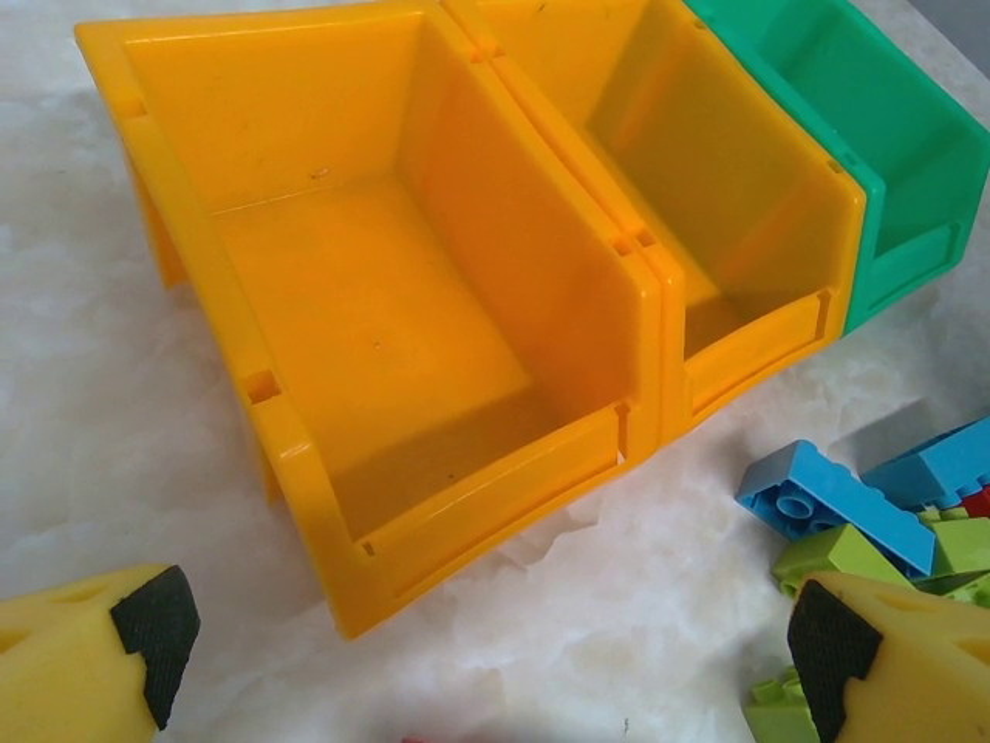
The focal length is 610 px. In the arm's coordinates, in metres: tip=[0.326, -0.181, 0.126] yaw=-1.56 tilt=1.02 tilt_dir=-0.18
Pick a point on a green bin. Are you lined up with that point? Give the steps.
Green bin: at (913, 248)
Spot straight below the gripper: (379, 666)
Error right in the picture ≈ 0.241 m
Error up in the picture ≈ 0.192 m
Picture right, in the arm's axes = (cos(yaw), sin(yaw)) = (cos(-1.56), sin(-1.56)) = (0.011, -1.000)
Picture up, in the arm's axes = (-sin(yaw), cos(yaw)) = (1.000, 0.011)
Move = error right · picture right + error up · picture up = 0.241 · (0.011, -1.000) + 0.192 · (1.000, 0.011) = (0.195, -0.239) m
Target = tip + move = (0.326, -0.181) + (0.195, -0.239) = (0.521, -0.420) m
Length of the move = √(0.195² + (-0.239)²) = 0.308 m
Lined up (within 0.02 m)? 0.308 ≥ 0.02, so no
